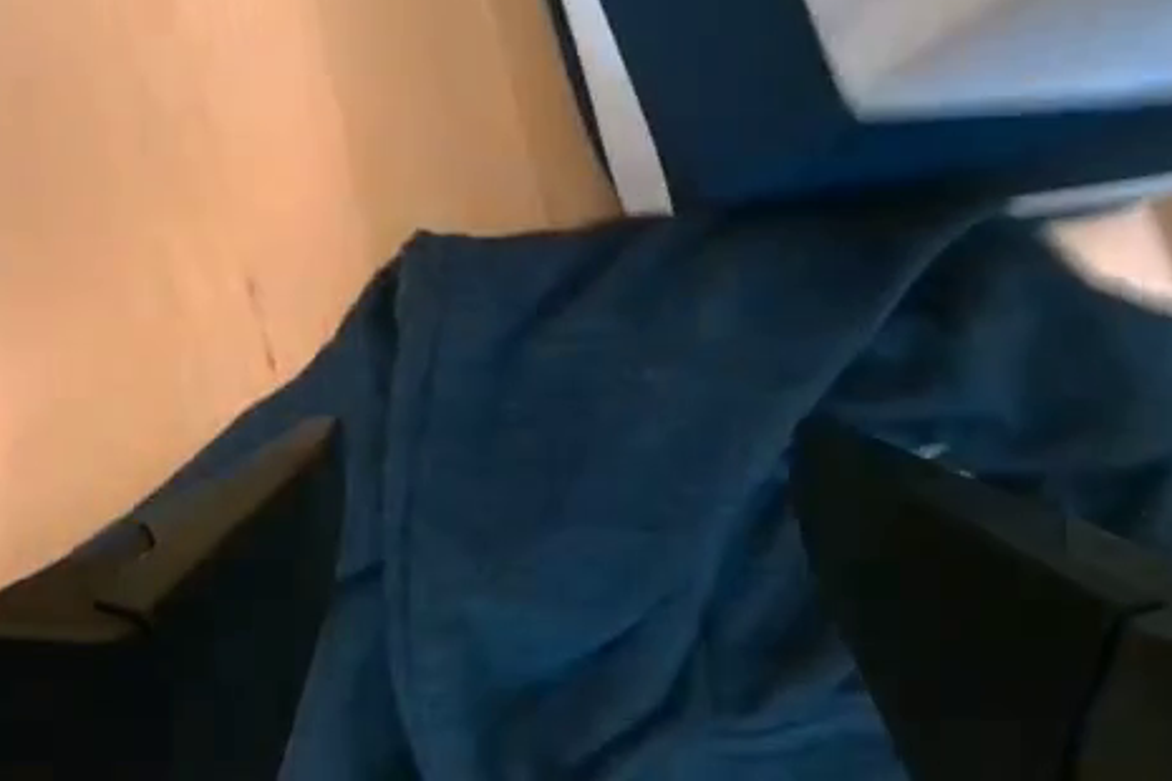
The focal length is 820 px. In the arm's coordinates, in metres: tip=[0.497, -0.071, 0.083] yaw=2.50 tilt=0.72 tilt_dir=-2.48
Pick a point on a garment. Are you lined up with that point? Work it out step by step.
Garment: at (570, 502)
Going straight down, the gripper lands at: (501, 501)
Gap right in the picture: about 0.012 m
Gap up in the picture: about 0.000 m
Picture right, in the arm's axes = (cos(yaw), sin(yaw)) = (cos(2.50), sin(2.50)) = (-0.801, 0.598)
Picture up, in the arm's axes = (-sin(yaw), cos(yaw)) = (-0.598, -0.801)
Move = gap right * picture right + gap up * picture up = 0.012 * (-0.801, 0.598) + 0.000 * (-0.598, -0.801) = (-0.010, 0.007) m
Goal = tip + move = (0.497, -0.071) + (-0.010, 0.007) = (0.487, -0.064) m
Length of the move = sqrt((-0.010)^2 + 0.007^2) = 0.012 m
Lined up (within 0.02 m)? 0.012 < 0.02, so yes
